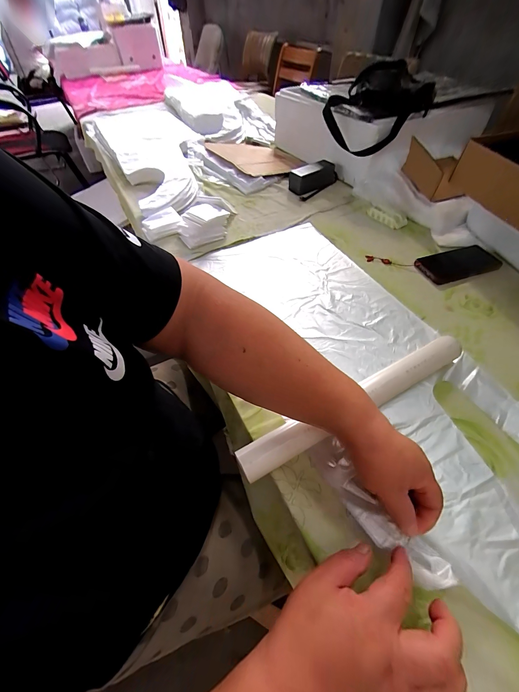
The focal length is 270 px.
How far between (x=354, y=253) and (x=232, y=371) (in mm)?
477

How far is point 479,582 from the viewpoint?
0.887 ft

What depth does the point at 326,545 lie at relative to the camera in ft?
0.951

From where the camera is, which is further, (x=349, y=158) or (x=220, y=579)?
(x=349, y=158)

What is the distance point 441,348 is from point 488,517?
21.1 centimetres

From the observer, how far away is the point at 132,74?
1765 mm

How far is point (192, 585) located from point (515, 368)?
54.7 cm

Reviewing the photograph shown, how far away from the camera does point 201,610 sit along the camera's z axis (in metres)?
0.337

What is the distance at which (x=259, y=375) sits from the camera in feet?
0.906

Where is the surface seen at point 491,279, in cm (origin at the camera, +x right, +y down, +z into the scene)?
(46.2, -13.3, 54.7)

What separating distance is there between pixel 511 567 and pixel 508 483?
87mm

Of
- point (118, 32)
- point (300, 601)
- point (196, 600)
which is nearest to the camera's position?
point (300, 601)

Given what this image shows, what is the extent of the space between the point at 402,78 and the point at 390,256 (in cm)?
44.3

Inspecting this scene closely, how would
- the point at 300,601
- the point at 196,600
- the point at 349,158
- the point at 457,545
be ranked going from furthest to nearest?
the point at 349,158 > the point at 196,600 > the point at 457,545 > the point at 300,601

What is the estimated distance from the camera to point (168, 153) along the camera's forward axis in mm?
939

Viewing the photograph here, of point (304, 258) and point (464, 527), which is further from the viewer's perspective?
point (304, 258)

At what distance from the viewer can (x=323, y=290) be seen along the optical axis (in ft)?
1.798

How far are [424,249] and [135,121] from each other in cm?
127.8

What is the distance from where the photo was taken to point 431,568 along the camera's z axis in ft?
0.848

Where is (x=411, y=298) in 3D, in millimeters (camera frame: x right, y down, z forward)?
(289, -90, 522)

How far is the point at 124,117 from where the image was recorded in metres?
1.189

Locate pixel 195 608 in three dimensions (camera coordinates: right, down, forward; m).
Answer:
(-0.078, 0.320, 0.334)
